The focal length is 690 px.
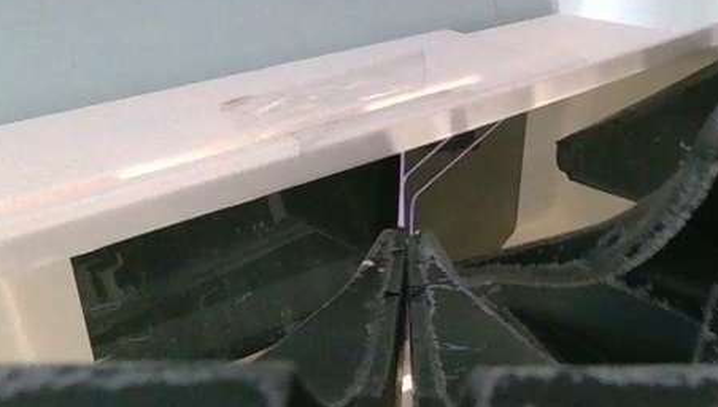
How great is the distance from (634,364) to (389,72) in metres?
0.087

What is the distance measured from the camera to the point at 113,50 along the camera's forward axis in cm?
16.1

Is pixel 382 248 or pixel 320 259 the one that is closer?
pixel 382 248

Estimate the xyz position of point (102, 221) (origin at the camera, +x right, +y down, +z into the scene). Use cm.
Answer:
(-3.7, 0.2, 10.4)

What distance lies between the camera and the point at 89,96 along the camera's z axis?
16.3 cm

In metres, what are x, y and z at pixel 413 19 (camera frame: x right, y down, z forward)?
(0.017, -0.056, 0.203)

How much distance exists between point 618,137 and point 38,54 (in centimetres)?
16.0

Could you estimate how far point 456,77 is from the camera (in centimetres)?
16.3

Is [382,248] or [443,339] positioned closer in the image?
[443,339]

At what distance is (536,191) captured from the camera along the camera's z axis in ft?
0.833

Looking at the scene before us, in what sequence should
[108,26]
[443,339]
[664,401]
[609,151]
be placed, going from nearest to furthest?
[664,401] → [443,339] → [108,26] → [609,151]

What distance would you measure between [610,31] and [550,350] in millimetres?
107

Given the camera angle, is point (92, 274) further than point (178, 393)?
Yes

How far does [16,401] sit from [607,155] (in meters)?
0.203

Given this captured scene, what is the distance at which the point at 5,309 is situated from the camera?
173 millimetres

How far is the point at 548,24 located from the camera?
0.217 metres

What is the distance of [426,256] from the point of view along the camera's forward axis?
0.124m

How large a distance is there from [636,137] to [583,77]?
0.054 meters

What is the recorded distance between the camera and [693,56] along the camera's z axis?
0.186 meters

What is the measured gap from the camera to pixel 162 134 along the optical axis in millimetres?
138

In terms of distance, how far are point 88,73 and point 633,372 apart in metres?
0.153

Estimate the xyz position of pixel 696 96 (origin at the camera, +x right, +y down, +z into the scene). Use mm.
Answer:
(94, -30, 181)

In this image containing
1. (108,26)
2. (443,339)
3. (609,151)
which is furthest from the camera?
(609,151)
